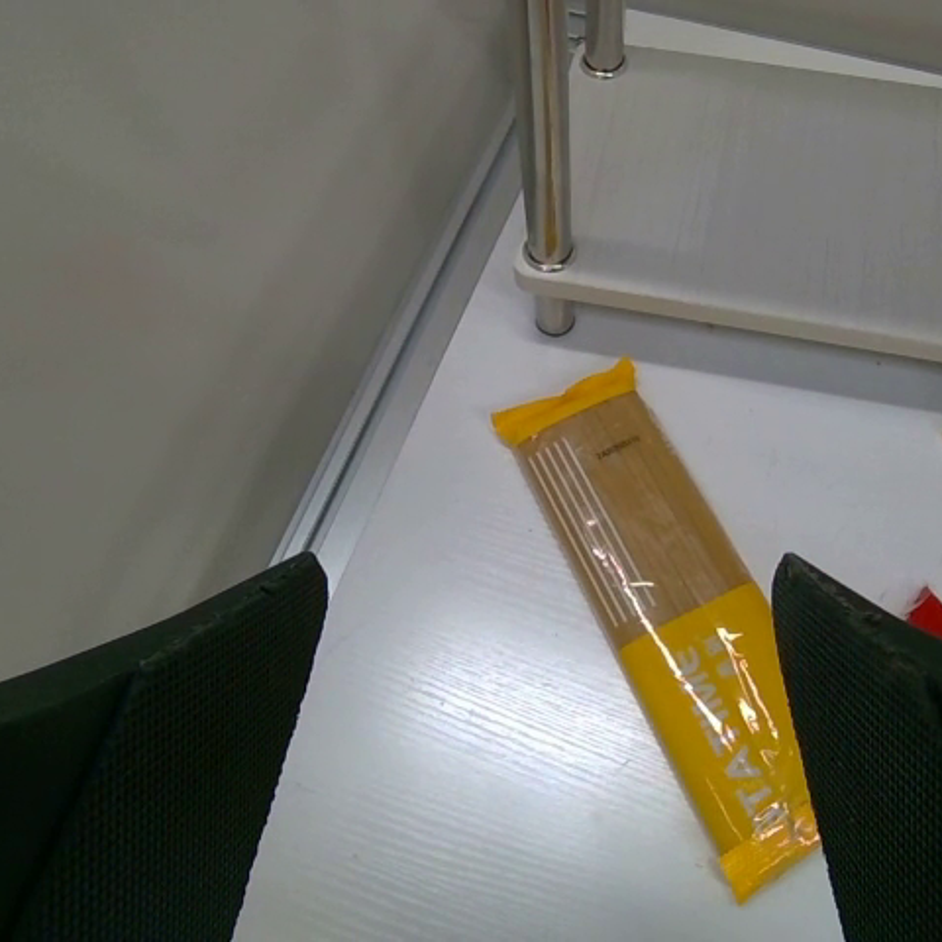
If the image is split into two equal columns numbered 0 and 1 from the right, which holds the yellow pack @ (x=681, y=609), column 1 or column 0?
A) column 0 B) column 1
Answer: A)
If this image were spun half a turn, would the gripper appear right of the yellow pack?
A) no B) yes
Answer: B)
